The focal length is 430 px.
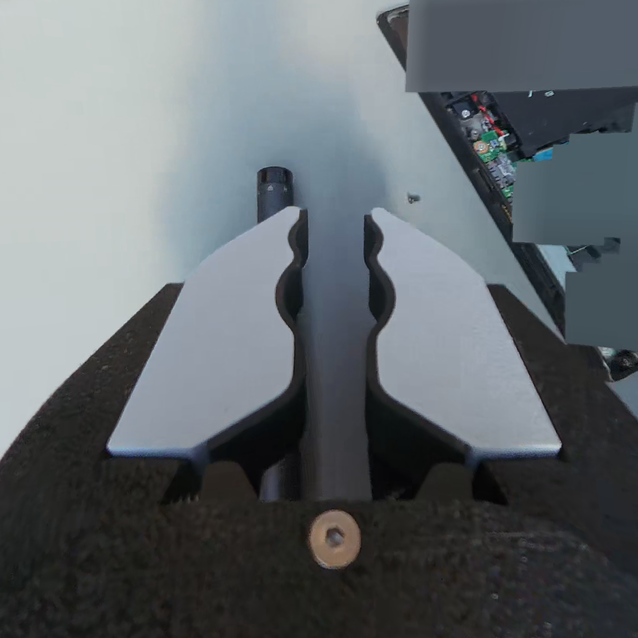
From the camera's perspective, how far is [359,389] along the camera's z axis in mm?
187

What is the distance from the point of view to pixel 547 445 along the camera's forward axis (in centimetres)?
6.5

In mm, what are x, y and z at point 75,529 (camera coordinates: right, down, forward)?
(-30, 25, 60)

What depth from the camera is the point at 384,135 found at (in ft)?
0.670

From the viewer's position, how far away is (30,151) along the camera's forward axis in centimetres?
19.9

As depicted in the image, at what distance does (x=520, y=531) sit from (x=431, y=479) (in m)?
0.012

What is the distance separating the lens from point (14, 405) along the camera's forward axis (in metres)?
0.185

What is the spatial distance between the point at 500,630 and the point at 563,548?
0.46 inches

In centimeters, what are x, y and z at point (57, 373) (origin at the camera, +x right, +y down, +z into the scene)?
(-10.6, 1.9, 18.7)

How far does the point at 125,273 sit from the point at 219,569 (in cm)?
16.6

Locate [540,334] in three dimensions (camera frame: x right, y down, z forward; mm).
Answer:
(43, 2, 81)

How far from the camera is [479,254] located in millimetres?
196

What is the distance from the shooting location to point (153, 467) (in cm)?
6.6

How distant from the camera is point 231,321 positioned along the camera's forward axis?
8.6cm

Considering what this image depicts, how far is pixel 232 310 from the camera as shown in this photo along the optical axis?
89 millimetres
